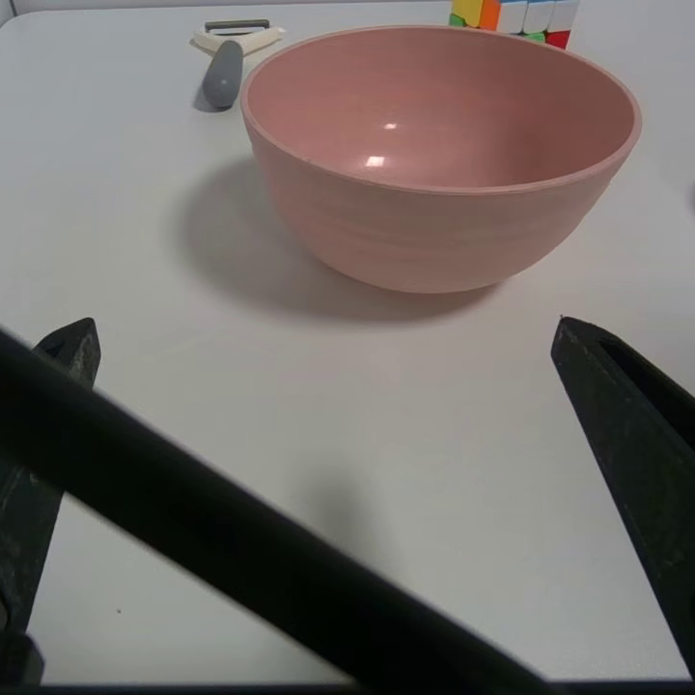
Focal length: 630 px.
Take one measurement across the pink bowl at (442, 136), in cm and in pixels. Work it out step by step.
True size ≈ 12.2 cm
Edges: (257, 159), (624, 159)
Size in the image = 624 - 257 = 367 px
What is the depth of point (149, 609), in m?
0.176
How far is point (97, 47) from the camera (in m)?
0.494
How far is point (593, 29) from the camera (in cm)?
48.9
